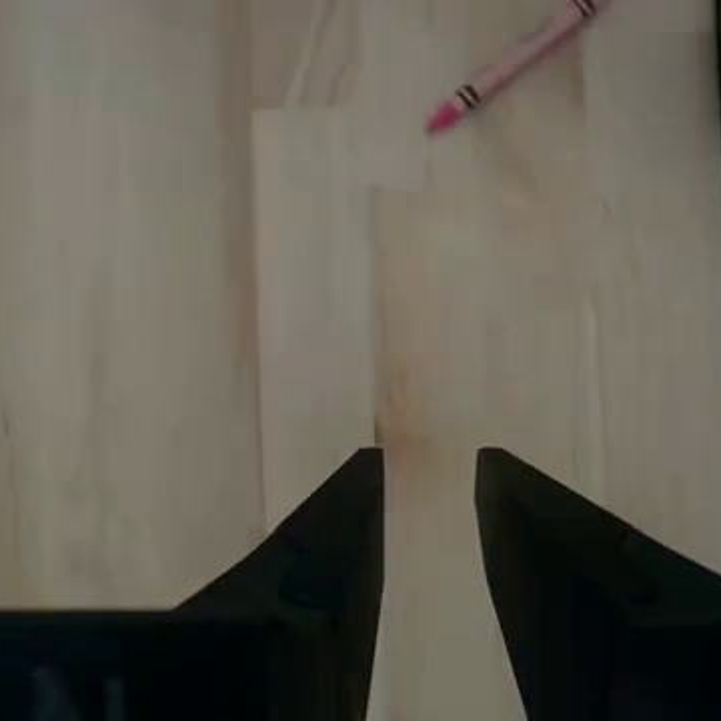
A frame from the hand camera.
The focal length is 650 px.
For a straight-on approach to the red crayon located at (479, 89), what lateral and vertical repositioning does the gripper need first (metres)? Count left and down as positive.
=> [-0.031, -0.072]
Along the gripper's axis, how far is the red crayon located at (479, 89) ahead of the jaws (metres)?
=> 0.195
